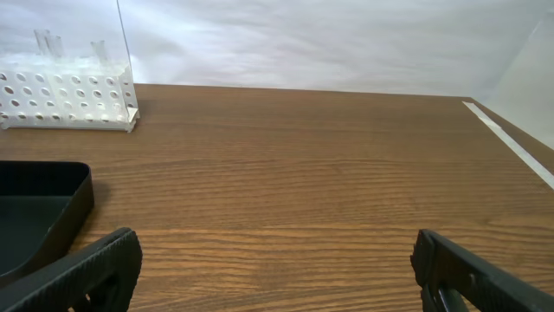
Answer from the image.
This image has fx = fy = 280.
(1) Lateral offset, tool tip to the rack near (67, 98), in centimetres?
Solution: left 31.5 cm
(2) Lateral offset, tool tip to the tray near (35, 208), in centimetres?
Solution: left 26.1 cm
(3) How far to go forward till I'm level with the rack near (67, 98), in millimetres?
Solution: 290 mm
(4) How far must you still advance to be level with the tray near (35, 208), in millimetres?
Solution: 130 mm
